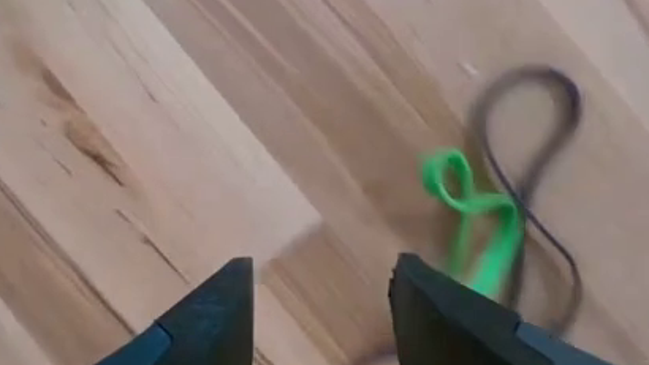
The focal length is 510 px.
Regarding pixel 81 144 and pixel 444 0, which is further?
pixel 81 144

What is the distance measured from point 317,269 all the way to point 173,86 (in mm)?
79

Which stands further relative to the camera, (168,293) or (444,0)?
(168,293)

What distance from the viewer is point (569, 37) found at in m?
0.146

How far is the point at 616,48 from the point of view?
14.5cm

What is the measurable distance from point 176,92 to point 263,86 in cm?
3.1

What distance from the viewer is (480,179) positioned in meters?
0.157

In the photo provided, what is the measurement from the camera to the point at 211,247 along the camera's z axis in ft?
0.587

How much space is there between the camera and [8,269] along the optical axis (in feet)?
0.651

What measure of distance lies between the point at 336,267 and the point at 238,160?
4.8cm

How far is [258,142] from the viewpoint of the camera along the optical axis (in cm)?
16.9

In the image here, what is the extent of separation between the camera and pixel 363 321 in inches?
6.81

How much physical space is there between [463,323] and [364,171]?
0.302ft

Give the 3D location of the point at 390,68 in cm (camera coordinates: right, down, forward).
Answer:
(1.9, -3.4, 15.7)

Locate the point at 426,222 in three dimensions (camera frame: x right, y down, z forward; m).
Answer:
(0.031, 0.012, 0.163)

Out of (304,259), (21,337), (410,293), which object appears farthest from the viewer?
(21,337)

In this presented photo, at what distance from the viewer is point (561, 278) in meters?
0.158

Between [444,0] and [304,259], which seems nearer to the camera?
[444,0]

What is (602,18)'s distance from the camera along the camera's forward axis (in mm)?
144

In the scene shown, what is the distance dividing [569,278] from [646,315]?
2.3 centimetres

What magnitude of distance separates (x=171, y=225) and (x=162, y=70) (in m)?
0.054

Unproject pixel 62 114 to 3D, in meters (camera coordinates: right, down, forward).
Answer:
(-0.096, -0.025, 0.181)

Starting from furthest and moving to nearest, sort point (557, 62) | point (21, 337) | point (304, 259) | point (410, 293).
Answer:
point (21, 337) > point (304, 259) > point (557, 62) > point (410, 293)
